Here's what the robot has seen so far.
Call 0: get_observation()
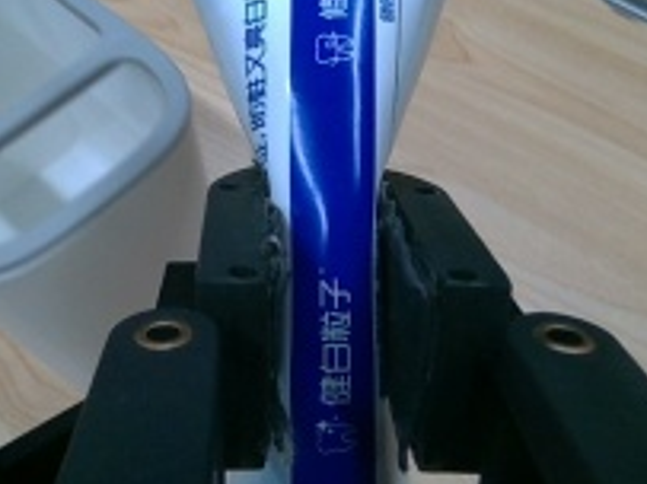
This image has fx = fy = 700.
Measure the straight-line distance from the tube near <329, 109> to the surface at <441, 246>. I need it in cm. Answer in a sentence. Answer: It comes to 2.4cm.
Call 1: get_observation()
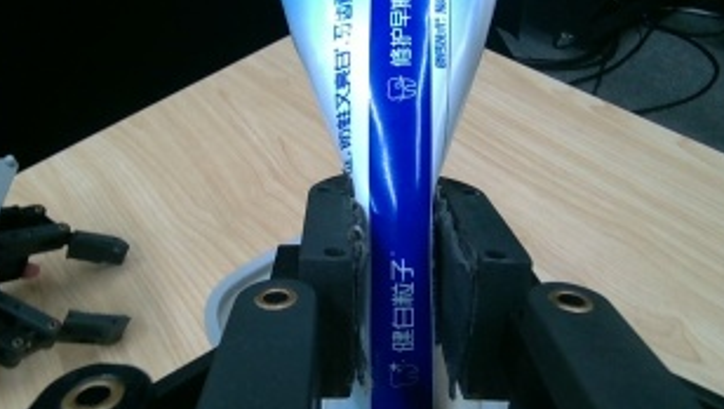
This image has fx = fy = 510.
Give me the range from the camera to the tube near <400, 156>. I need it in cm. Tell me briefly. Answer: 9.3cm from the camera.
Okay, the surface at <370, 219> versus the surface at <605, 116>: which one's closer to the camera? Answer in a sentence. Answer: The surface at <370, 219> sits closer.
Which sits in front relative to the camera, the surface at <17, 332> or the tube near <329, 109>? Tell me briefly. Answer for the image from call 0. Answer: Closer: the tube near <329, 109>
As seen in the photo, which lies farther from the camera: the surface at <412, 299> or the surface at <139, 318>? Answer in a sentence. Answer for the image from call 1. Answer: That's the surface at <139, 318>.
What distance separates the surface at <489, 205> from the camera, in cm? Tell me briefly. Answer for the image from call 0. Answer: Close to 28.1cm.
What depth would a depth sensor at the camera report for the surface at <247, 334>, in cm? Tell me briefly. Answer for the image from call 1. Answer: 6.4cm.
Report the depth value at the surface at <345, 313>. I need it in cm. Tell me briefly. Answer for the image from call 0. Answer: 9.3cm, roughly.
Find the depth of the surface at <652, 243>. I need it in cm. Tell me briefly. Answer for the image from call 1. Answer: Roughly 34.9cm from the viewpoint.
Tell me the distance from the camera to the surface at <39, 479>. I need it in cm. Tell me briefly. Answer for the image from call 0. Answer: 6.5cm or so.
